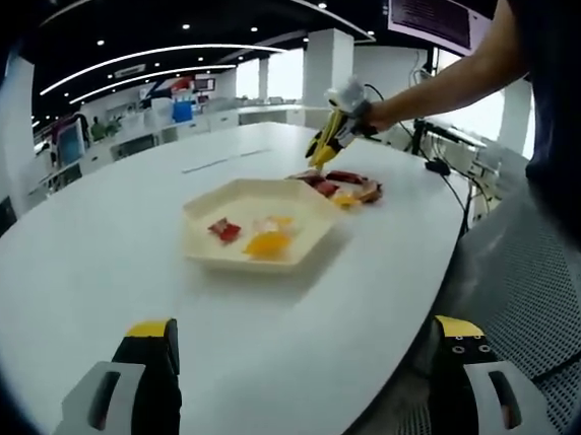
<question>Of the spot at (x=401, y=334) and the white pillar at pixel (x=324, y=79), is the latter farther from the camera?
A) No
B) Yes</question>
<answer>B</answer>
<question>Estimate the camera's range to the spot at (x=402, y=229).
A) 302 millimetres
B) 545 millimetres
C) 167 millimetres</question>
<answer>A</answer>
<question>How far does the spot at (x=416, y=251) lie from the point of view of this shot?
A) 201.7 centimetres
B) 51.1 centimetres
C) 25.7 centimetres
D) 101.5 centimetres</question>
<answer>C</answer>
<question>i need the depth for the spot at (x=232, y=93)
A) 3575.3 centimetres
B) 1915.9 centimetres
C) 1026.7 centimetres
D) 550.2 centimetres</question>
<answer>D</answer>
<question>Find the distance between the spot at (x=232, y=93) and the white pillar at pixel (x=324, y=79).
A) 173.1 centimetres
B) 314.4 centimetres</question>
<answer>B</answer>
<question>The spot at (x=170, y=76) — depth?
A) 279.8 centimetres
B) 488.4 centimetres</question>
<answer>B</answer>
